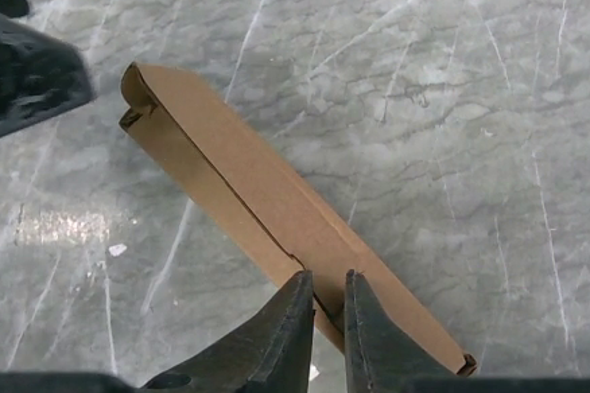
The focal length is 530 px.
1. how far do the fingers have to go forward to get to the sharp brown cardboard paper box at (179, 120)
Options: 1.7 in | 1.2 in | 0.6 in | 0.8 in
1.7 in
2. Must the end effector translate rightward to align with the sharp brown cardboard paper box?
Options: No | Yes
No
